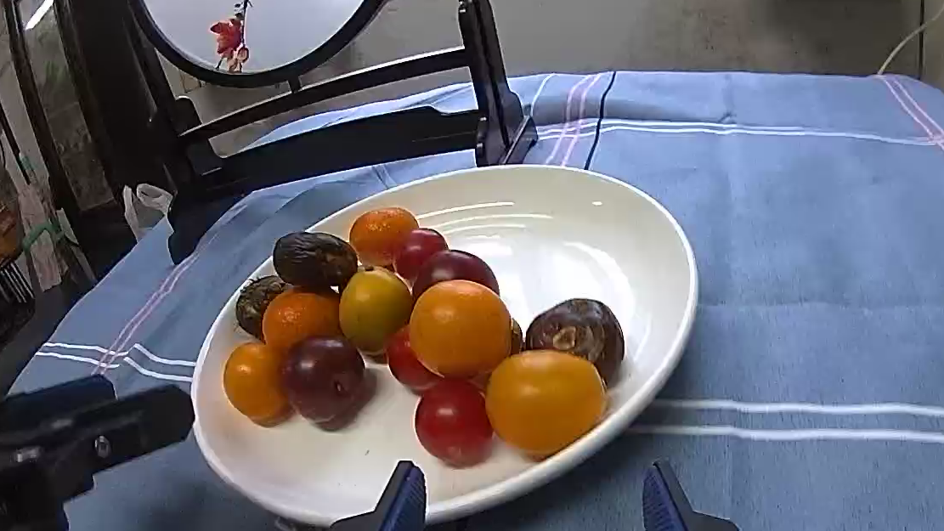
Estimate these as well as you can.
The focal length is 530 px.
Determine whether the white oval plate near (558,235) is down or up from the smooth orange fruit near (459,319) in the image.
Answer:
up
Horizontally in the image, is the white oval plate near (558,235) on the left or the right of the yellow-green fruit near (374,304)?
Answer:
right
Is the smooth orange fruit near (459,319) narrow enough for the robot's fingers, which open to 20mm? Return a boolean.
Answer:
false
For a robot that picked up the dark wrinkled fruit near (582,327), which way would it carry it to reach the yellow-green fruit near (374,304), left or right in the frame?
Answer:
left
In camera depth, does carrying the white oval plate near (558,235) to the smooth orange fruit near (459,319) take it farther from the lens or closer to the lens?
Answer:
closer
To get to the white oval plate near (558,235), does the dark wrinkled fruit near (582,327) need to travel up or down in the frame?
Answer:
up
